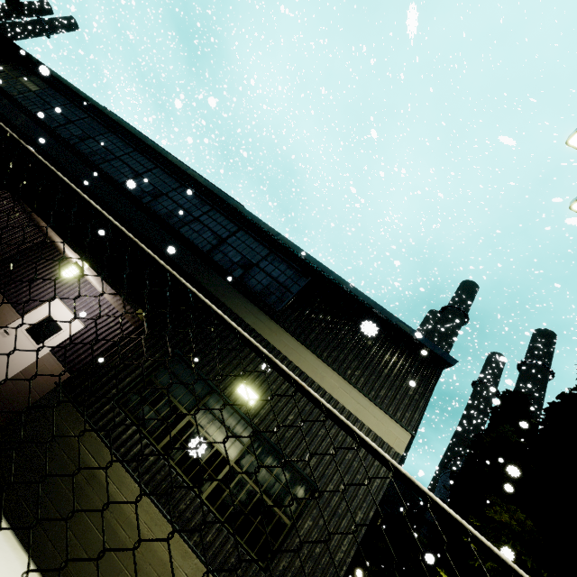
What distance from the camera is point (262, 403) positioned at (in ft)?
19.6

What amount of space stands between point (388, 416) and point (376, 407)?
0.30 metres

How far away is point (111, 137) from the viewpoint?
404 inches

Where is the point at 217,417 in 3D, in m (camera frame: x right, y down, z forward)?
(-1.43, 2.62, 5.84)

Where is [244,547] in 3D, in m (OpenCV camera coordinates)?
(-0.72, 4.29, 4.77)

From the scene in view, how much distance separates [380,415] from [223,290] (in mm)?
4634

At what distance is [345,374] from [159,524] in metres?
4.33

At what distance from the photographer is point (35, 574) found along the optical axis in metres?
4.20

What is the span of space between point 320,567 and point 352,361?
366 cm

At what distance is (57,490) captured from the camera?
187 inches

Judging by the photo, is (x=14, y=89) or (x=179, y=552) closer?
(x=179, y=552)

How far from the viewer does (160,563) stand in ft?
14.7

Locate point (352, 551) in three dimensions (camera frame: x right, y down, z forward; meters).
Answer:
(1.08, 4.46, 4.89)

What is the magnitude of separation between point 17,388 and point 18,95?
10934mm

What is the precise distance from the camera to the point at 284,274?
8.06m

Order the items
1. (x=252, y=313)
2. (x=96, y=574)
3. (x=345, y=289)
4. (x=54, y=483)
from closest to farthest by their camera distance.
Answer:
(x=96, y=574) → (x=54, y=483) → (x=252, y=313) → (x=345, y=289)

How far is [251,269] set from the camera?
8000mm

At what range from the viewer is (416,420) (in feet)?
20.5

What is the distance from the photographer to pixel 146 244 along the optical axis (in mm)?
7750

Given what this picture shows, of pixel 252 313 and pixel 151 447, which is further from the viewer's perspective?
pixel 252 313

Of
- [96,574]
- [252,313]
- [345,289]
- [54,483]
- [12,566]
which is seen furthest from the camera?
[345,289]

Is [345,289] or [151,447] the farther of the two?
[345,289]

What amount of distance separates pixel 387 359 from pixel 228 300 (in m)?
4.12
